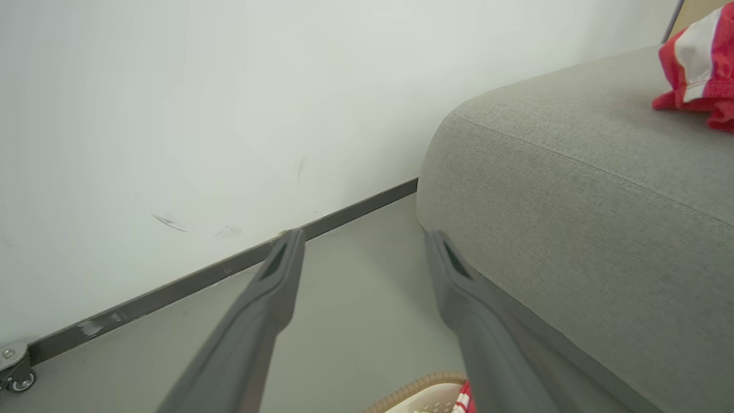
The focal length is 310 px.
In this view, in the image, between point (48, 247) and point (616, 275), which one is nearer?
point (616, 275)

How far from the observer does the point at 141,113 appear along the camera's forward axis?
0.47 m

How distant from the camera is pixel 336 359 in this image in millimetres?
521

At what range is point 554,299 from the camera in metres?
0.40

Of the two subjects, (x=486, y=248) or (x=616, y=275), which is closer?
(x=616, y=275)

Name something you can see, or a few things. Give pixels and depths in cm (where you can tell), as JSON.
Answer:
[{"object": "small caster wheel", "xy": [10, 379]}, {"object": "white wall", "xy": [190, 104], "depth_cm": 50.3}, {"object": "dark baseboard", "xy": [221, 272], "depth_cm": 67.3}]

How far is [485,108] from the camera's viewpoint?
472 millimetres

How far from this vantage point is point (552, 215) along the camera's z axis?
0.37 m

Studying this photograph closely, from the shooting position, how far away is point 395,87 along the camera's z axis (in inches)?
27.99

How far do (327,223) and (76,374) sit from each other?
565 millimetres

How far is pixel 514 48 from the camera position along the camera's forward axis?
0.86 m

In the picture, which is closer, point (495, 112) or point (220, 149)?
point (495, 112)

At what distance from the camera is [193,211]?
58.3 centimetres

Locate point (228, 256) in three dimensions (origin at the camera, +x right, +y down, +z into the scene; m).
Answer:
(-0.308, 0.113, 0.672)

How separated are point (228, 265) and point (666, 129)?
776mm

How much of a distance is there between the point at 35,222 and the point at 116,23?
32.7cm

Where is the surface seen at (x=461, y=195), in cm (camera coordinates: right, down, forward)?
(15.3, -1.7, 48.7)

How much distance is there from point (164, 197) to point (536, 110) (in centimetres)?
62.8
